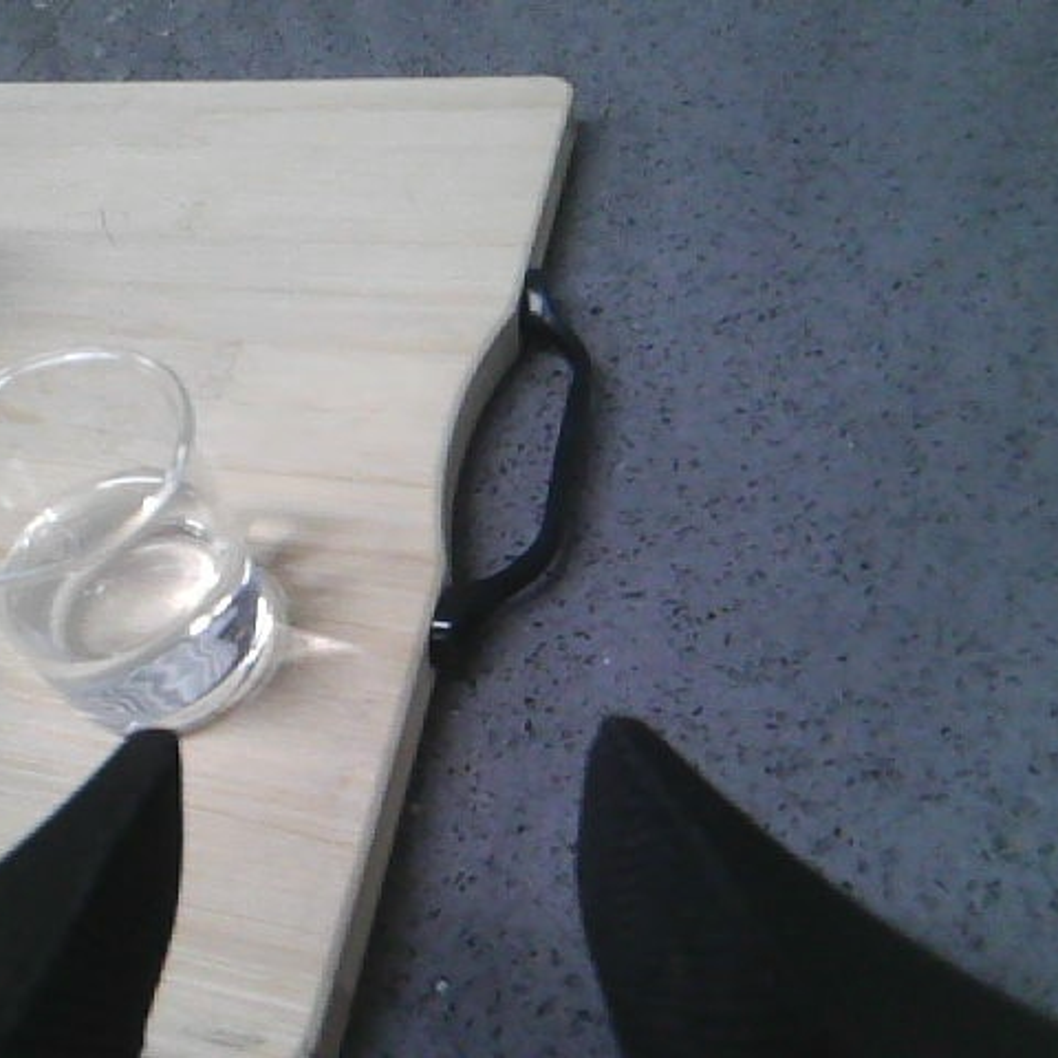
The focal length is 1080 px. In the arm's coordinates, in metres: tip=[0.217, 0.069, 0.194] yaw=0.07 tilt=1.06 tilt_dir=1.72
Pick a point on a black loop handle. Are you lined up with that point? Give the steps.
Black loop handle: at (463, 605)
Going straight down, the gripper lands at: (482, 1014)
Error right in the picture ≈ 0.004 m
Error up in the picture ≈ 0.072 m
Picture right, in the arm's axes = (cos(yaw), sin(yaw)) = (cos(0.07), sin(0.07)) = (0.998, 0.070)
Picture up, in the arm's axes = (-sin(yaw), cos(yaw)) = (-0.070, 0.998)
Move = error right × picture right + error up × picture up = 0.004 × (0.998, 0.070) + 0.072 × (-0.070, 0.998) = (-0.001, 0.072) m
Goal = tip + move = (0.217, 0.069) + (-0.001, 0.072) = (0.216, 0.141) m
Length of the move = √((-0.001)² + 0.072²) = 0.072 m
Lined up (within 0.02 m)? 0.072 ≥ 0.02, so no
